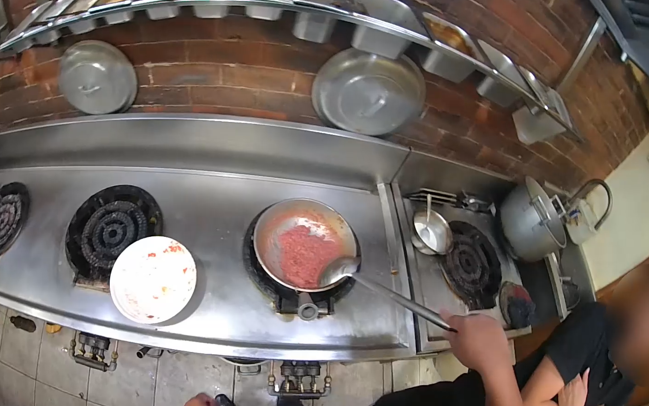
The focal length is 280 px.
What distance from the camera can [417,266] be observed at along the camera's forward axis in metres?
0.871

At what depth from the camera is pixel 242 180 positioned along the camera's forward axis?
2.898 ft

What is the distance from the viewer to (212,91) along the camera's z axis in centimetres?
76.5

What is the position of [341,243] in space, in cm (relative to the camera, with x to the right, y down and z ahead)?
(4.8, 11.5, 80.5)

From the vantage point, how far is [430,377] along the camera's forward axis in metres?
1.379

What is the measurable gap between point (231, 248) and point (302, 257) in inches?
7.98

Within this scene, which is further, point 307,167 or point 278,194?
point 307,167

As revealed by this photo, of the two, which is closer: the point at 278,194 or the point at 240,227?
the point at 240,227

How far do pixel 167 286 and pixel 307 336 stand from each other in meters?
0.390

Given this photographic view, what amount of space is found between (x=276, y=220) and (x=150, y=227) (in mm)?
374

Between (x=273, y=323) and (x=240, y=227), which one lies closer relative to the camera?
(x=273, y=323)

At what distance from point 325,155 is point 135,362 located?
1371mm

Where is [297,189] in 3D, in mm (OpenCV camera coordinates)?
(-86, -43, 901)

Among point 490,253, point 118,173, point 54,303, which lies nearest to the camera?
point 54,303

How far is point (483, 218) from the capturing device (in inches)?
44.40

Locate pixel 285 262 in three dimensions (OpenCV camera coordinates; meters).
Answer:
(-0.104, 0.160, 0.745)

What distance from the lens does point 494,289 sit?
2.954 feet

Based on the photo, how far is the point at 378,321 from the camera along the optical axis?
73.6cm

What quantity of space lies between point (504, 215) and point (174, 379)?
1.676 m

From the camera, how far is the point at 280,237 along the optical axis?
2.589ft

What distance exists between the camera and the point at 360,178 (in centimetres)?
103.3

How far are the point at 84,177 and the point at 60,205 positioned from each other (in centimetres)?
13.0

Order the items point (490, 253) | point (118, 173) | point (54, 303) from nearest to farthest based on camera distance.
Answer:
point (54, 303), point (118, 173), point (490, 253)
